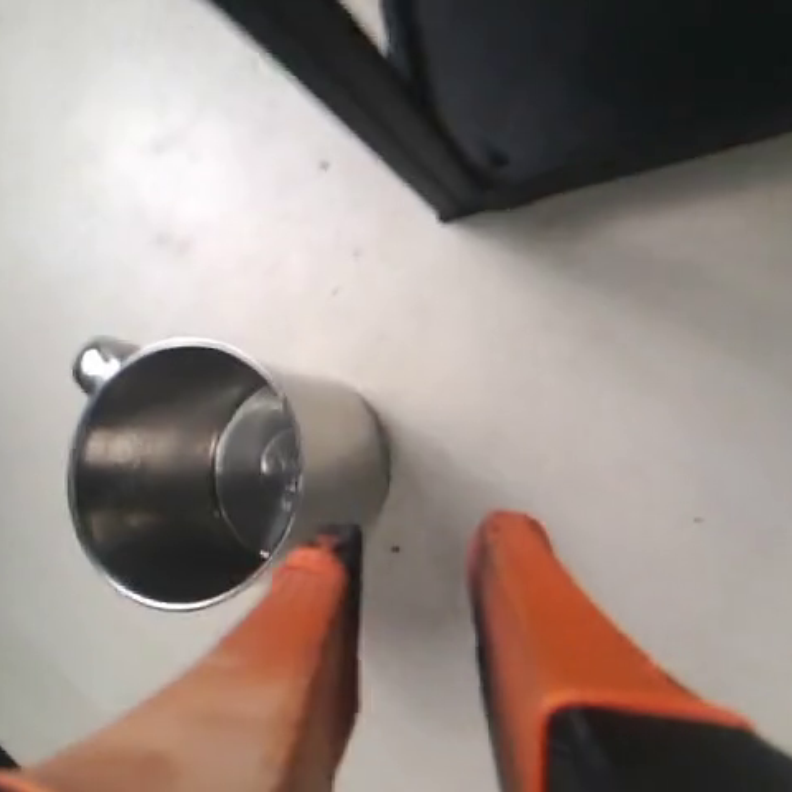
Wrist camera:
Does aligning the hand with the mug at (208,467) involve moving right? Format: JSON -> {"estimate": false}
How much further along its pointing direction must the tool tip go to reach the level of the mug at (208,467) in cm? Format: JSON -> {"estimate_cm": 18.5}
